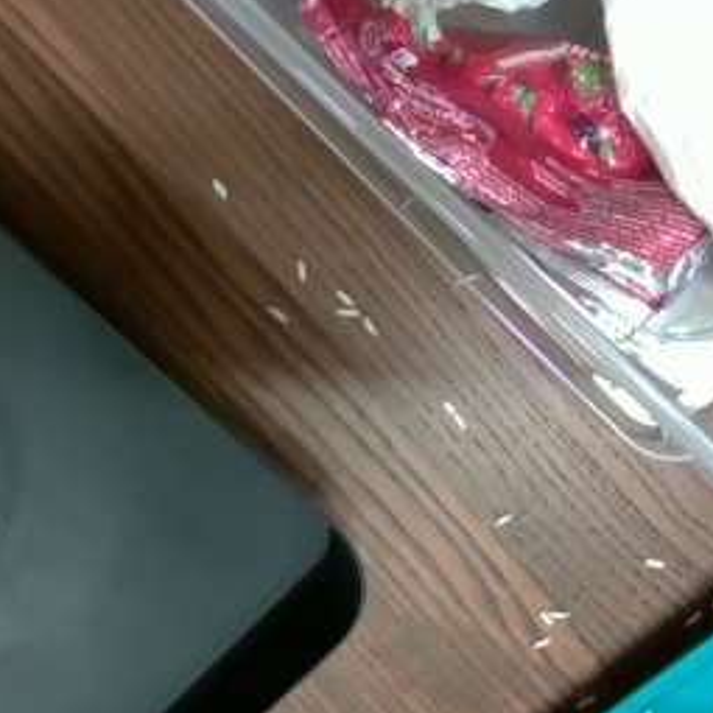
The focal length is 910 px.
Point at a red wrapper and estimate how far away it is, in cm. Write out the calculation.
Pixel: (499, 102)
Endpoints: (460, 188), (563, 42)
Span in pixels = sqrt((563 - 460)^2 + (188 - 42)^2) = 179 px
True span: about 4.6 cm
Distance from the camera = focal length * true span / span in pixels = 910 * 4.6 / 179 = 23.4 cm
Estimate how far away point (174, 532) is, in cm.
29.3
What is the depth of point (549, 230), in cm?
24.2
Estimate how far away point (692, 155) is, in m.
0.224
